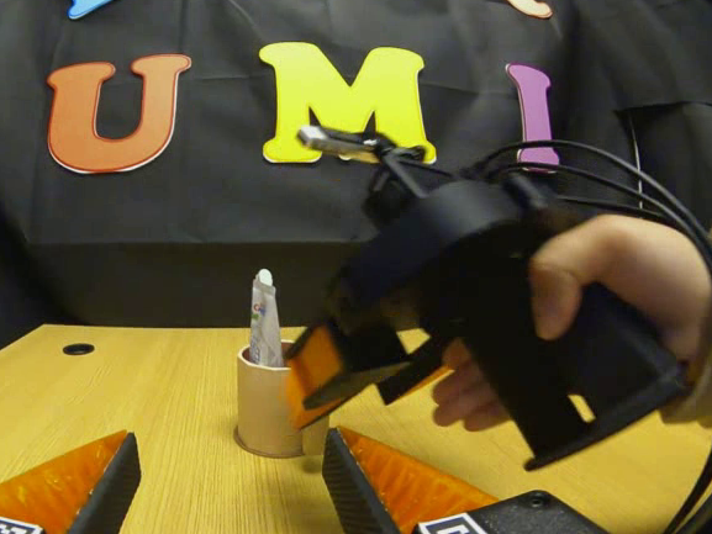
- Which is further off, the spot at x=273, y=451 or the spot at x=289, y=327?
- As for the spot at x=273, y=451 and the spot at x=289, y=327, the farther away is the spot at x=289, y=327.
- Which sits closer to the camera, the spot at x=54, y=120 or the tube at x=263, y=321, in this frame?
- Weighing the spot at x=54, y=120 against the tube at x=263, y=321 for camera distance, the nearer is the tube at x=263, y=321.
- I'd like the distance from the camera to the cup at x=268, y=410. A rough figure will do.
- The cup at x=268, y=410 lies at roughly 292 mm from the camera.
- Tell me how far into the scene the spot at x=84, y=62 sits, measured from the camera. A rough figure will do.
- Along the camera's viewing axis, the spot at x=84, y=62 is 532 mm out.
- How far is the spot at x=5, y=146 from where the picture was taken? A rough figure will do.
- The spot at x=5, y=146 lies at roughly 459 mm from the camera.
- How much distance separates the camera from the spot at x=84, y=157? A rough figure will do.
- In this image, the depth of the spot at x=84, y=157 is roughly 546 mm.
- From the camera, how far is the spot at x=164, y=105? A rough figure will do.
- The spot at x=164, y=105 is at a depth of 600 mm.
